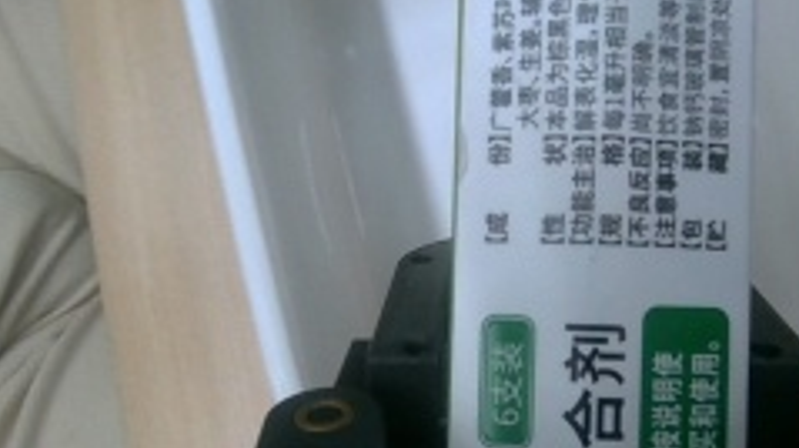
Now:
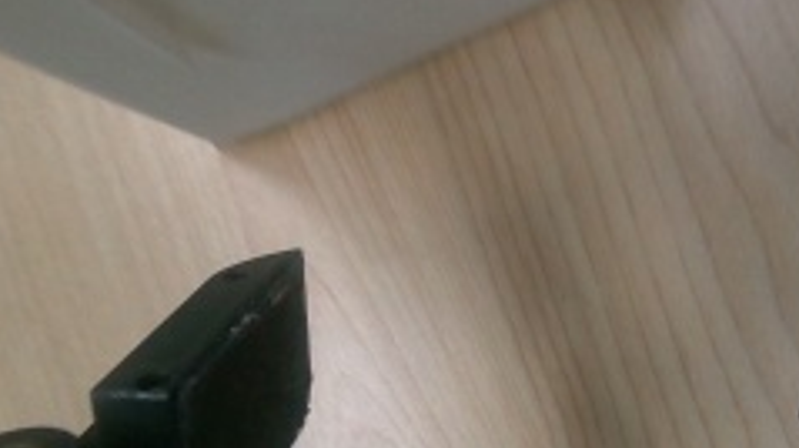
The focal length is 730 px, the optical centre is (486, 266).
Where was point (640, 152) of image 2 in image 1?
out of view
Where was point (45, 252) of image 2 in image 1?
out of view
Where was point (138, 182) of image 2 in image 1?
hidden
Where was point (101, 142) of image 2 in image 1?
hidden
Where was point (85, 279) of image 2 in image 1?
out of view
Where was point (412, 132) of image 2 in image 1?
hidden
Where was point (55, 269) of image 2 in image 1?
out of view
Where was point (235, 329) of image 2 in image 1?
on the gripper
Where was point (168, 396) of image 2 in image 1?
on the gripper
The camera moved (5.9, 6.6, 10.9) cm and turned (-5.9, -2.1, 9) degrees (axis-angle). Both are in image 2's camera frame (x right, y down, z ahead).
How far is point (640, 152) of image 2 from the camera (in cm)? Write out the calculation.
Same point in image 1: out of view, so can't triangulate
Estimated depth ≈ 19.0 cm
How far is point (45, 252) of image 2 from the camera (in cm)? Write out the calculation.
Same point in image 1: out of view, so can't triangulate
Estimated depth ≈ 19.7 cm
